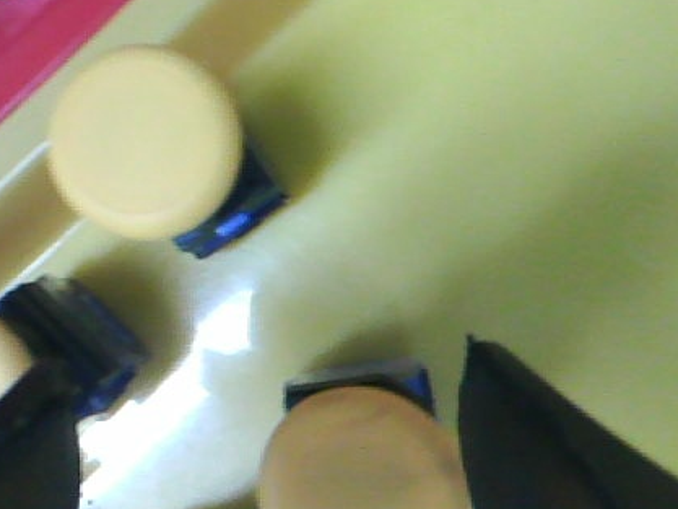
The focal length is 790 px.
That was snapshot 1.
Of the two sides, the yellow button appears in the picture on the left.
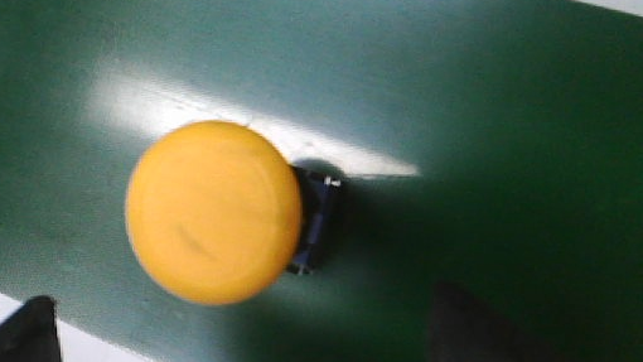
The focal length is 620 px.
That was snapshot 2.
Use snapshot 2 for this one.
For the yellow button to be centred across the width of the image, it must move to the right.
